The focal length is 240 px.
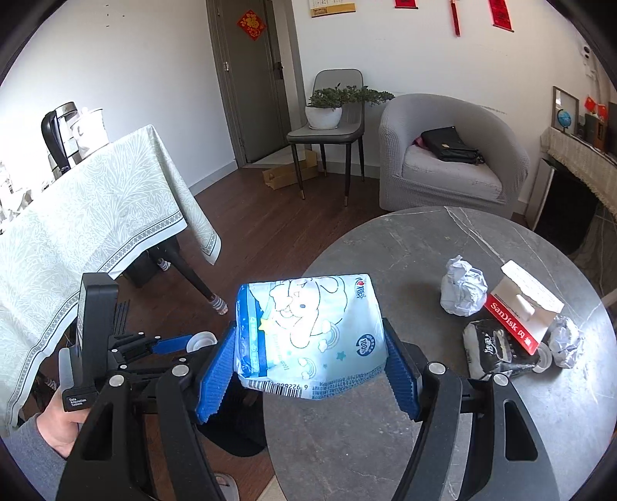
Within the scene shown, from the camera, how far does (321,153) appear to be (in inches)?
63.78

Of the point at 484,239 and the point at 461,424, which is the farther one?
the point at 484,239

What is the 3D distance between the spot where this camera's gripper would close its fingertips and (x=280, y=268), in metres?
0.921

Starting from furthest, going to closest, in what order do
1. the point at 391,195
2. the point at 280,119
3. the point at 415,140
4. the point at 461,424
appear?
the point at 280,119 > the point at 415,140 > the point at 391,195 > the point at 461,424

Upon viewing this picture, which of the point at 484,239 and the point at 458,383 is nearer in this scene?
the point at 458,383

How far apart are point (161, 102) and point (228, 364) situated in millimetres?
2086

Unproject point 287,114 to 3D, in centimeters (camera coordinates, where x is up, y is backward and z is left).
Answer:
(174.5, -244.7, 24.4)

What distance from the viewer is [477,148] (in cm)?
92.4

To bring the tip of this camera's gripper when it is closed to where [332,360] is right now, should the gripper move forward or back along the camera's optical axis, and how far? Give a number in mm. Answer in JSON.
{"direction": "back", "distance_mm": 25}

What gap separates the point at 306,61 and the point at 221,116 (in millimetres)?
1001

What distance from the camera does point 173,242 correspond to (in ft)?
3.977

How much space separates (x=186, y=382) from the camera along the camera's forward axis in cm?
6.7

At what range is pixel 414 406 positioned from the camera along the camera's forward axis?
63 mm

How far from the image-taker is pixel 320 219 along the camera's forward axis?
1300 millimetres

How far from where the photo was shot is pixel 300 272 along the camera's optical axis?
100.9cm

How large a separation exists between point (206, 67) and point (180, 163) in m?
0.953

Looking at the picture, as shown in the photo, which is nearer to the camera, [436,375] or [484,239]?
[436,375]

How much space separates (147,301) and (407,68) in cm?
198.2

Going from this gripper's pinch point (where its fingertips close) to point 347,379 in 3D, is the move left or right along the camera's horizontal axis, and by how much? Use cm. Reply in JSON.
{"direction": "right", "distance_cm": 1.7}

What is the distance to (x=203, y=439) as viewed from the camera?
0.514 meters

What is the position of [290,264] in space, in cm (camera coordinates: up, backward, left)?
(-1.9, -105.5, 7.7)

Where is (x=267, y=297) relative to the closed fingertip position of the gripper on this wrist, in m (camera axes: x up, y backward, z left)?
(0.017, 0.009, 0.022)

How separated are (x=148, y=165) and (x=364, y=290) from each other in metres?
0.555

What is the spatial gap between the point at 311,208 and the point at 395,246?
116.2 cm

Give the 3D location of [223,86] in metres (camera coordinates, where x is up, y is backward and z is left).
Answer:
(1.624, -1.672, 0.793)

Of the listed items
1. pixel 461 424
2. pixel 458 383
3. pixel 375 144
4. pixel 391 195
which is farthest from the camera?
pixel 375 144

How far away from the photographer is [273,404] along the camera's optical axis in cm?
15.8
